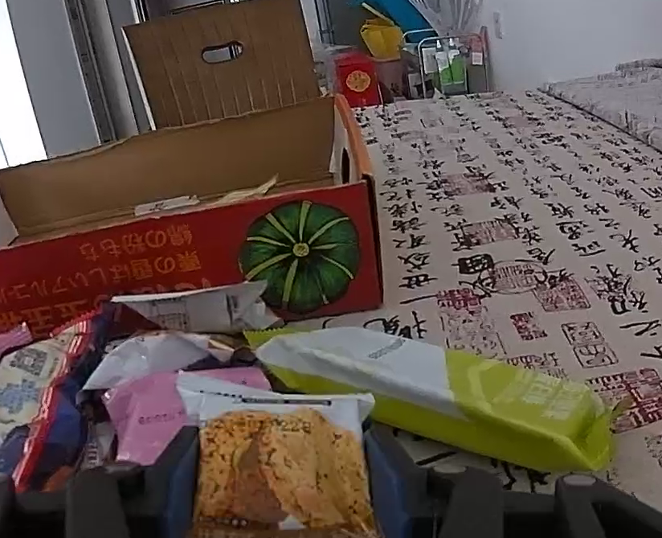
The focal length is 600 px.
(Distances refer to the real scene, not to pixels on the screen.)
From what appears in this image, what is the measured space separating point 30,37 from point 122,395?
9.859 feet

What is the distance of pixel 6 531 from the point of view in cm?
7.0

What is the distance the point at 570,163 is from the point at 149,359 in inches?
14.57

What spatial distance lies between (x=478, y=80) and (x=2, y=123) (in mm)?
2183

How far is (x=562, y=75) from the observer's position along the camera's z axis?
4.615ft

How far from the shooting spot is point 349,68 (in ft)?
6.426

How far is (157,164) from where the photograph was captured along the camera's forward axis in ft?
1.594

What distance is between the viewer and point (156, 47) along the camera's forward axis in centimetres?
117.1

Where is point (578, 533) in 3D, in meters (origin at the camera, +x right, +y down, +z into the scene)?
(0.034, 0.035, 0.071)

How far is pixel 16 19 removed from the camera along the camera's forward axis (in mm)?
2422

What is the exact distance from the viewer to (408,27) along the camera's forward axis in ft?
8.325

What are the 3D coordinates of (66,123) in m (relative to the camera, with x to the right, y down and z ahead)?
(-1.416, -0.805, 2.951)

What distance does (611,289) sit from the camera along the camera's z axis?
0.287 meters

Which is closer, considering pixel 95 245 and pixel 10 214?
pixel 95 245

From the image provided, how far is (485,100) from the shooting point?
0.702m

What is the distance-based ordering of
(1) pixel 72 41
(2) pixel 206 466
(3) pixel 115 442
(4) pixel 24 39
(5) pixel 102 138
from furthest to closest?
(5) pixel 102 138 > (1) pixel 72 41 > (4) pixel 24 39 > (3) pixel 115 442 > (2) pixel 206 466

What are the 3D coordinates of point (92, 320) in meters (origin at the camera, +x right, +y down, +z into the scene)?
(-0.108, 0.023, 0.258)

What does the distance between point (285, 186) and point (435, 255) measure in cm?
18.5

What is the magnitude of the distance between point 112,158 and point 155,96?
77.0 centimetres

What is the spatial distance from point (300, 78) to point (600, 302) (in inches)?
42.97

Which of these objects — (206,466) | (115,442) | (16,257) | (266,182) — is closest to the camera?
(206,466)

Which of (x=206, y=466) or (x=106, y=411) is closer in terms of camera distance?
(x=206, y=466)
